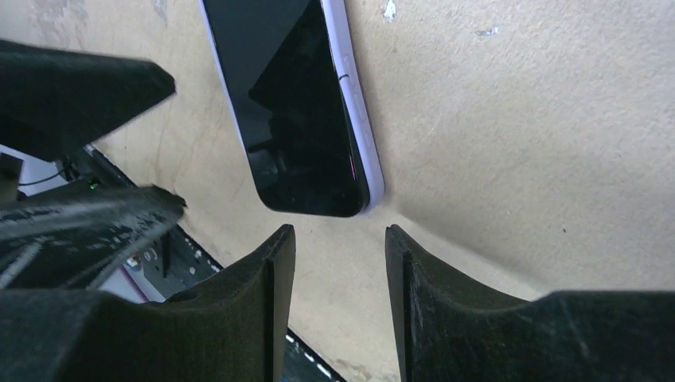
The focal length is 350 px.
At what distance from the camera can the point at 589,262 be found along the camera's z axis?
121 mm

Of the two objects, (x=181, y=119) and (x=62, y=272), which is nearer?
(x=62, y=272)

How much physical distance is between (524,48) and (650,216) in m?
0.065

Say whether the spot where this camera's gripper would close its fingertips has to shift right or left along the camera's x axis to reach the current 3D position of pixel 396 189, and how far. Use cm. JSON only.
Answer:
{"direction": "right", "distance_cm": 2.6}

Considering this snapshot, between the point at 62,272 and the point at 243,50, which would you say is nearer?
the point at 62,272

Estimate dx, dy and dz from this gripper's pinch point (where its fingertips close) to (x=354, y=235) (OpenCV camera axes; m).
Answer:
(0.007, 0.006, 0.035)

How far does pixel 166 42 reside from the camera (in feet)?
0.692

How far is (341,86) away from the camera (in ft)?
0.440

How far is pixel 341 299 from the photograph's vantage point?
0.214 metres

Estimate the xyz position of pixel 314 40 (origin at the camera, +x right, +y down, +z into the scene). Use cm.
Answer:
(-1.1, -6.1, 13.4)

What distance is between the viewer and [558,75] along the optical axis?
105 mm

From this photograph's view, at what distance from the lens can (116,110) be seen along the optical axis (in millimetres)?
139

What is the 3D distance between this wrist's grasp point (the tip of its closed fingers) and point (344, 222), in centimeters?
3.5

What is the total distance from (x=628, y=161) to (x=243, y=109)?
0.514ft

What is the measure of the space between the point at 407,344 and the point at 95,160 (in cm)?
37.9

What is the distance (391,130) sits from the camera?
0.146 metres

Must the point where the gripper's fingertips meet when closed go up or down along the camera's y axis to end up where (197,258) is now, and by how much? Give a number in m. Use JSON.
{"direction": "down", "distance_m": 0.039}

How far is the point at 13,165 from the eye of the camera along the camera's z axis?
15.1 centimetres

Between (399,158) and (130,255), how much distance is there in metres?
0.107

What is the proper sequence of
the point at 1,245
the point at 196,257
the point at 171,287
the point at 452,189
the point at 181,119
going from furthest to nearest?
the point at 171,287 > the point at 196,257 > the point at 181,119 > the point at 452,189 > the point at 1,245

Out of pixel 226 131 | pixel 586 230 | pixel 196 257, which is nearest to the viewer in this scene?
pixel 586 230

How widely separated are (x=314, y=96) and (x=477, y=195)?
7.7cm

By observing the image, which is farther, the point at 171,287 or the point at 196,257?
the point at 171,287

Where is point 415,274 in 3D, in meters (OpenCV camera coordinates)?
(0.019, 0.020, 0.090)

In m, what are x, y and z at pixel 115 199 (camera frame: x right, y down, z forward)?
(-0.065, 0.001, 0.097)

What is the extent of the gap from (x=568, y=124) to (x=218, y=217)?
0.230 metres

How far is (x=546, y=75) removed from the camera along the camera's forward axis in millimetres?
106
